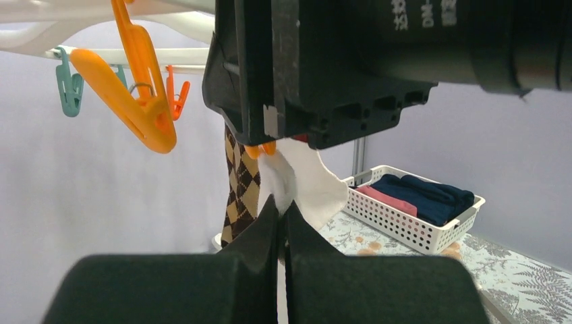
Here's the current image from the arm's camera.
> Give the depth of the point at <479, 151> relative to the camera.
about 71.2 cm
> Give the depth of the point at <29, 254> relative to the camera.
about 45.2 cm
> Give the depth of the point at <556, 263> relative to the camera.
about 64.4 cm
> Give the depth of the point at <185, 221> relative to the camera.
about 61.6 cm
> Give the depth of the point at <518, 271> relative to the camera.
about 57.9 cm
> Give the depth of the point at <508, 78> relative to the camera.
about 6.2 cm
